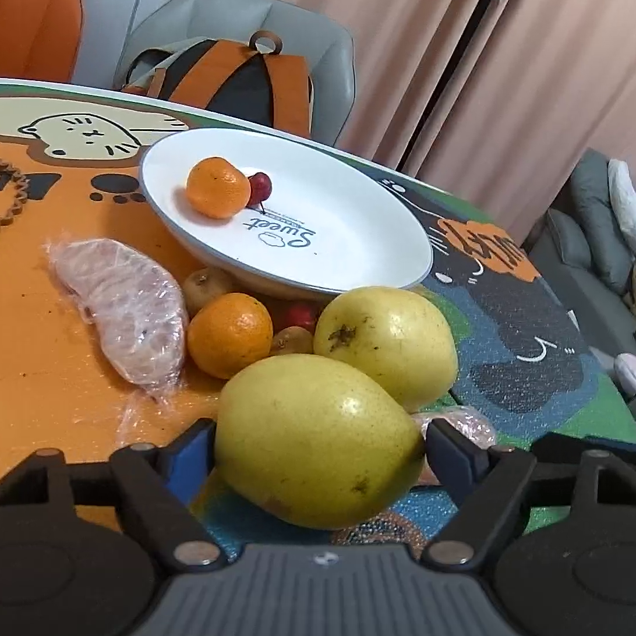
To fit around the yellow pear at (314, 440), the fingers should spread 6.7 cm.
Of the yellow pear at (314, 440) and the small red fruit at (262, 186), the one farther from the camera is the small red fruit.
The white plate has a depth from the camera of 32.6 cm.
